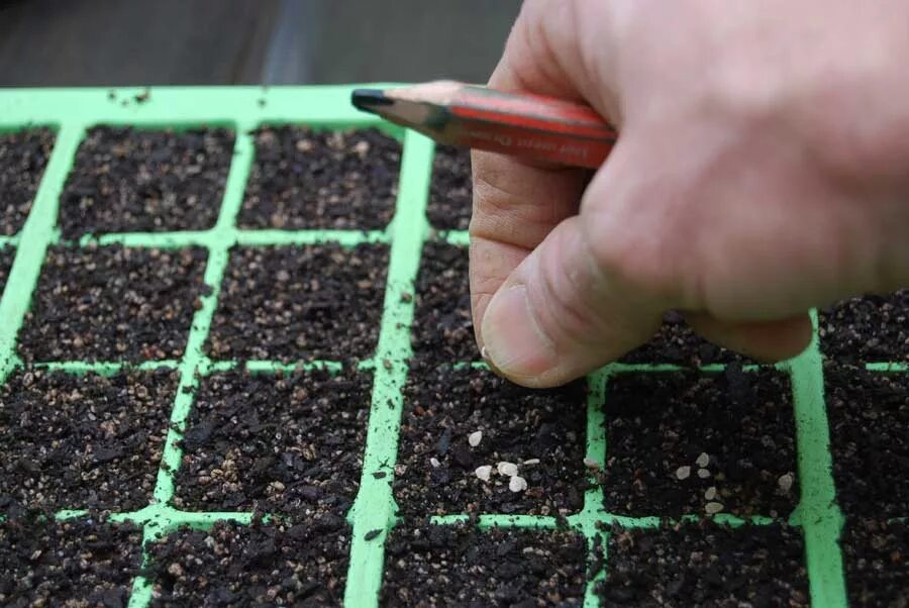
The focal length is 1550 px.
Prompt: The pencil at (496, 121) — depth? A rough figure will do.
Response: 30 cm

